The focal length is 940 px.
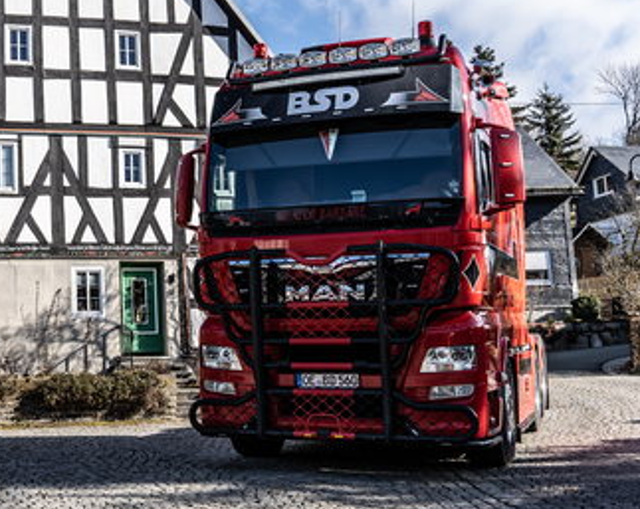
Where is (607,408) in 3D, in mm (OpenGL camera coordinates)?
(3984, -2153, -13658)

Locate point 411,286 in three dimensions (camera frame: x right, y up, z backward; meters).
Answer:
(0.71, -0.25, -7.55)

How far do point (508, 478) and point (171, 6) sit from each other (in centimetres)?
1695

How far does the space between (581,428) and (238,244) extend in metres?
5.49

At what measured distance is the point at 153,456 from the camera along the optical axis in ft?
32.8

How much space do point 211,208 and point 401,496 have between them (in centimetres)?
291

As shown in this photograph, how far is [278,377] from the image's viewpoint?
7948 millimetres

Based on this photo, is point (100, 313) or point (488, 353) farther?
point (100, 313)

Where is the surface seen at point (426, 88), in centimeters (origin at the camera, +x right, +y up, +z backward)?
(90, 141, -809)

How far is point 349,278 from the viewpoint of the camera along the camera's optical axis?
25.2 feet

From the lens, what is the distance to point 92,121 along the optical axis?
20997 mm

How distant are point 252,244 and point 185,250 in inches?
525

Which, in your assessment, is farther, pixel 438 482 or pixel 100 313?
pixel 100 313

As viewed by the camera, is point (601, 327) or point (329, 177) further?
point (601, 327)

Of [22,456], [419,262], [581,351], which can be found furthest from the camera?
[581,351]

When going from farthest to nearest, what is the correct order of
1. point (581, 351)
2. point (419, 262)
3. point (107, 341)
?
point (581, 351) → point (107, 341) → point (419, 262)

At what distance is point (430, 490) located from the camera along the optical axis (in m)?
7.49

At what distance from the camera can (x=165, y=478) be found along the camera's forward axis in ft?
27.2

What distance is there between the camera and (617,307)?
1329 inches

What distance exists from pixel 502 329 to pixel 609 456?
198cm

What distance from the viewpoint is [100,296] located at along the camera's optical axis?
20474 millimetres

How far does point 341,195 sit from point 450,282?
46.2 inches

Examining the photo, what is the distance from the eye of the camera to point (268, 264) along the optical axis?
26.0ft
